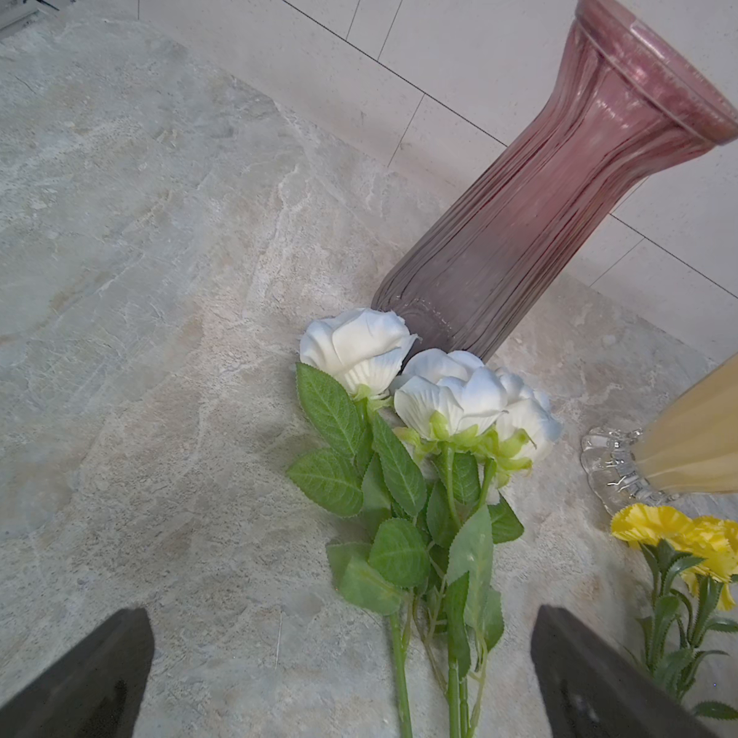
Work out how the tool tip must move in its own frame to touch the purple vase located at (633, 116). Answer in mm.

right: 134 mm, up: 106 mm and forward: 161 mm

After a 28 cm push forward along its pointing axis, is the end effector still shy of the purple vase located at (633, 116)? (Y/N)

N

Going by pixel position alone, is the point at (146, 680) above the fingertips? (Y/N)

N

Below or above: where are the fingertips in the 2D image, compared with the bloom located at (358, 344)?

below

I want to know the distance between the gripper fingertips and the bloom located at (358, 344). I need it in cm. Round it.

17 cm

